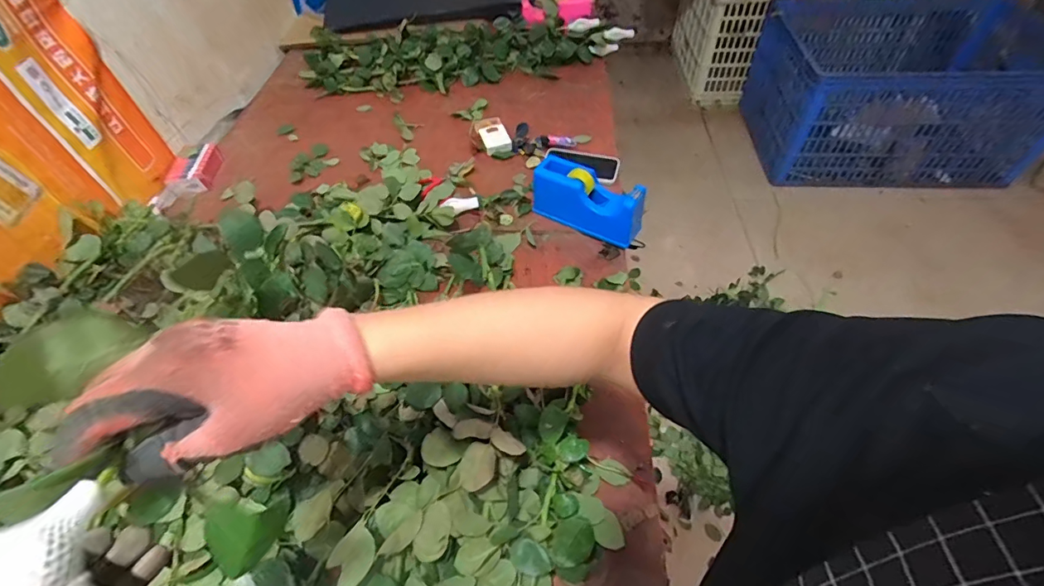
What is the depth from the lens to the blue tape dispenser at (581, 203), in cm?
86.2
